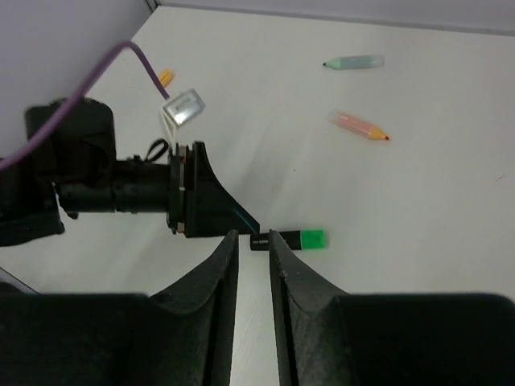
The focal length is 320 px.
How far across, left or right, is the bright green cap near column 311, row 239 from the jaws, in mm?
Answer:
79 mm right.
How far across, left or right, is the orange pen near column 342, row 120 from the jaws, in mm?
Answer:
145 mm right.
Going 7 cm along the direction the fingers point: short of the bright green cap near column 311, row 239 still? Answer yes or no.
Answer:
Yes.
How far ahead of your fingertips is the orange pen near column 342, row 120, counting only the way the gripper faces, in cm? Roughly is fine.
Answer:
34 cm.
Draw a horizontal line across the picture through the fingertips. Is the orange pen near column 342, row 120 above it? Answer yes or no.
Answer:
Yes.
